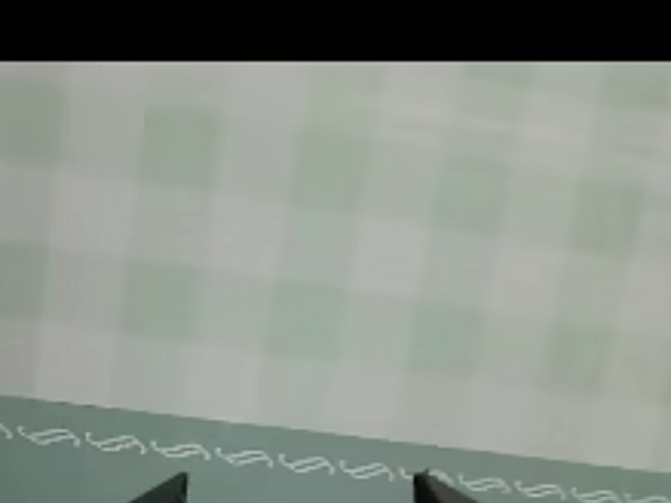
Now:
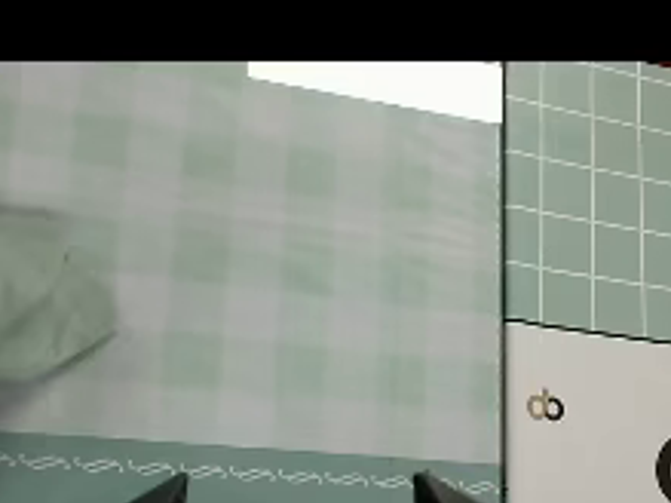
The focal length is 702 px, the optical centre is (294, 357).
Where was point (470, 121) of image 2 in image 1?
out of view
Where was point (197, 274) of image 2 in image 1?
[315, 204]
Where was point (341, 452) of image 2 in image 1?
[480, 452]
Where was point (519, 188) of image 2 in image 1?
out of view
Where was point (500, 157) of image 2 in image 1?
out of view
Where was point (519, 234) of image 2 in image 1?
out of view
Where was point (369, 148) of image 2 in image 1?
out of view
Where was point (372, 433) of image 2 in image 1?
[523, 431]
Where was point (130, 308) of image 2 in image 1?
[222, 249]
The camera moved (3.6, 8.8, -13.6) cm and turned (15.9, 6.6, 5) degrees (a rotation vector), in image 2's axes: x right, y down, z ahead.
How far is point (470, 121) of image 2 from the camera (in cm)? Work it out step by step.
Same point in image 1: out of view, so can't triangulate
Estimated depth: about 61.2 cm
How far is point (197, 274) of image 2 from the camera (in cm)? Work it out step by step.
Same point in image 1: (315, 204)
Lens distortion: small
With the camera's turn undone = (315, 204) rotated by (-15.9, -6.6, -5) degrees = (229, 403)
Disparity in y = 403 - 274 = 129 px
Pixels from centre = 403 - 357 = 46 px
Depth = (focal length * move down - pixels from centre * move ahead) / disparity = (702 * 8.8 - 46 * (-13.6)) / 129 = (6177.6 - (-625.6)) / 129 = 6803.2 / 129 = 52.7 cm
